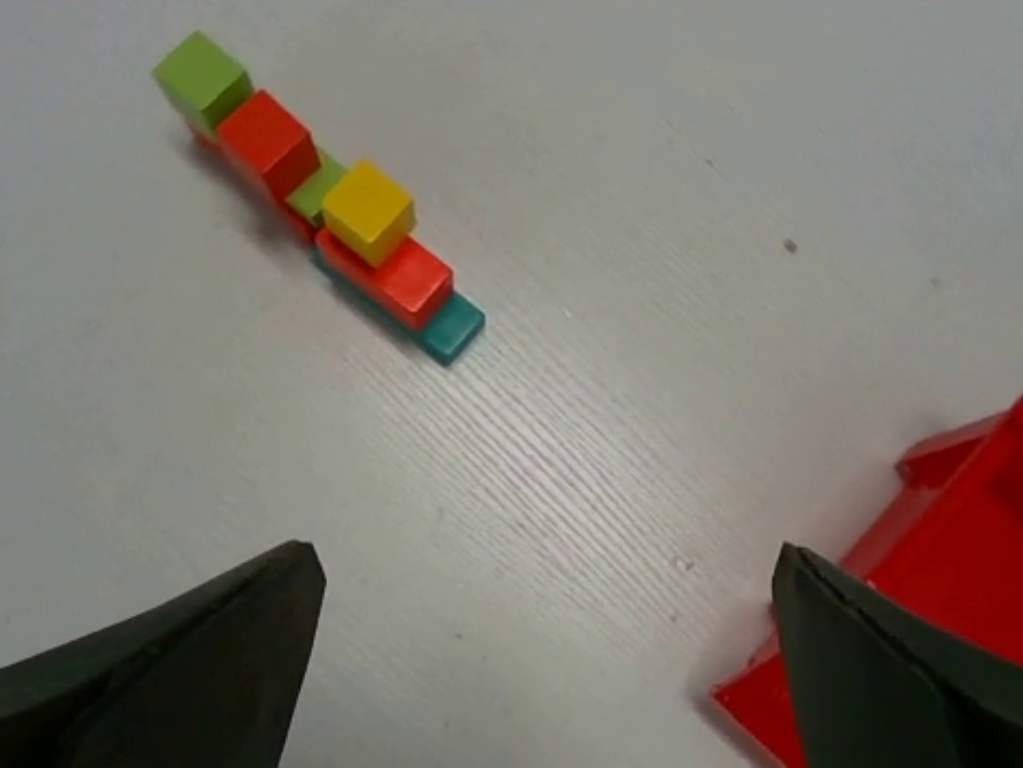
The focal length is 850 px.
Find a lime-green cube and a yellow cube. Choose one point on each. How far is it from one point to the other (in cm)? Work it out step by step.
Lime-green cube: pixel (204, 81), depth ≈ 31.9 cm
Yellow cube: pixel (368, 210), depth ≈ 31.0 cm
Gap across the image ≈ 8.4 cm
Depth gap = 31.9 - 31.0 = 0.9 cm
Distance = sqrt(gap across the image^2 + depth gap^2) = sqrt(8.4^2 + 0.9^2) = 8.4 cm
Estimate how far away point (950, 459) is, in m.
0.343
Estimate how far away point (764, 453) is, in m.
0.379
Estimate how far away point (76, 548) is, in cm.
33.6
